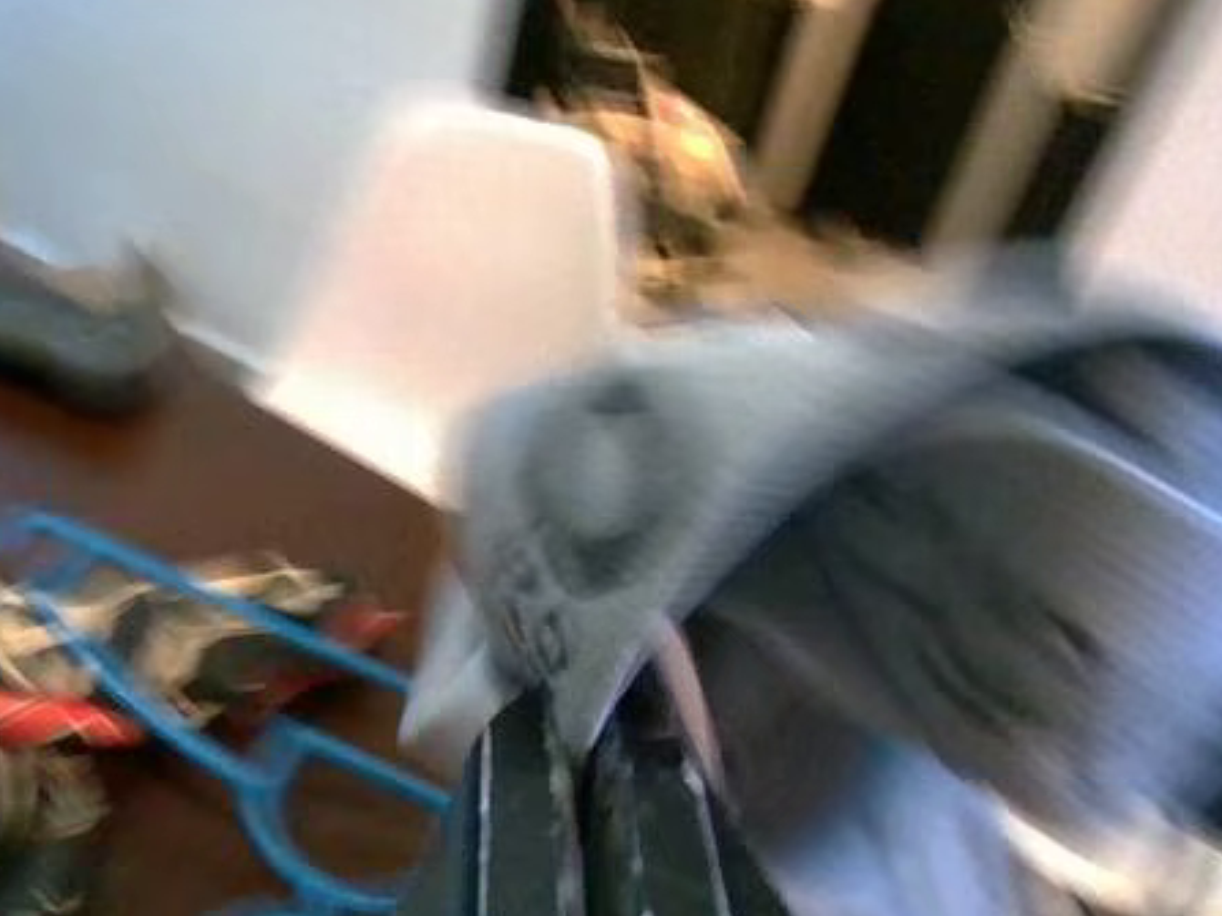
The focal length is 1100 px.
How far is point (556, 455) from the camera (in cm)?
10.9
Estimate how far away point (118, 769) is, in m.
0.42
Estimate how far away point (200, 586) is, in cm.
46.6
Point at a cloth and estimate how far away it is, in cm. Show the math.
Pixel: (1015, 540)
Endpoints: (553, 382), (1131, 819)
Size in pixels = sqrt((1131 - 553)**2 + (819 - 382)**2) = 725 px
True size ~ 7.2 cm
Distance from the camera = focal length * true size / size in pixels = 1100 * 7.2 / 725 = 10.9 cm
